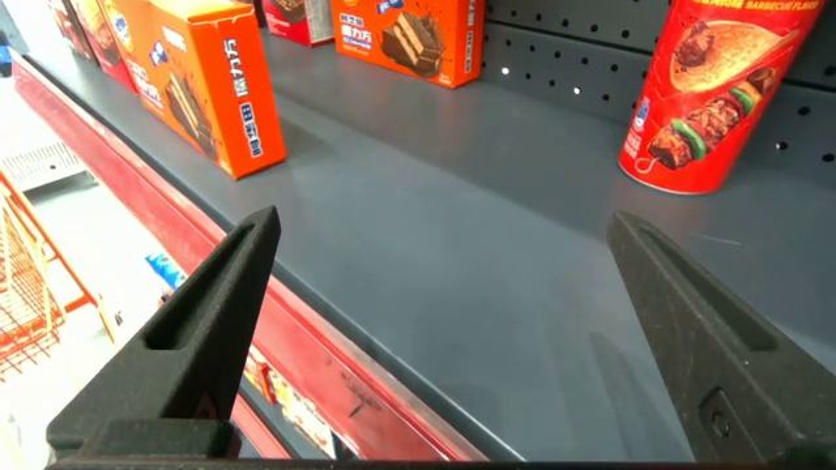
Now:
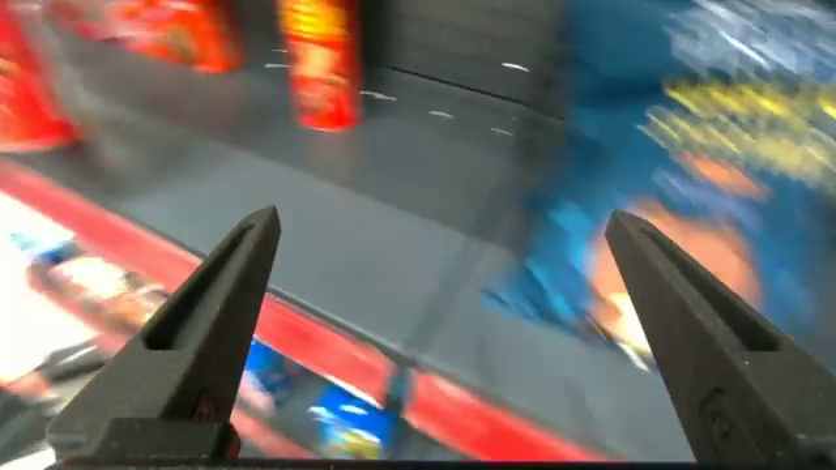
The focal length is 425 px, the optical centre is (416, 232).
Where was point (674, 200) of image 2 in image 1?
out of view
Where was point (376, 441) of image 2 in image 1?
out of view
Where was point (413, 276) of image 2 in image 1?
out of view
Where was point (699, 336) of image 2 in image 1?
on the gripper
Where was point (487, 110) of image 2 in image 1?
out of view
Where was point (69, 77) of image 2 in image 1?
[287, 90]
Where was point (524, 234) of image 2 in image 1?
out of view
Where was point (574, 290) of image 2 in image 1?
out of view
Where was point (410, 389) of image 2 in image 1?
out of view
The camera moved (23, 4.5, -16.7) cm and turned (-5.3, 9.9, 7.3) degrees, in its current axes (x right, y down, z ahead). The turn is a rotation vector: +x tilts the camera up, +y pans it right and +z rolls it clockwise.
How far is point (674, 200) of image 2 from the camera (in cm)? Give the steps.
Same point in image 1: out of view, so can't triangulate
Estimated depth ≈ 23.8 cm
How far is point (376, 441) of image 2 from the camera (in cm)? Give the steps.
Same point in image 1: out of view, so can't triangulate
Estimated depth ≈ 51.6 cm
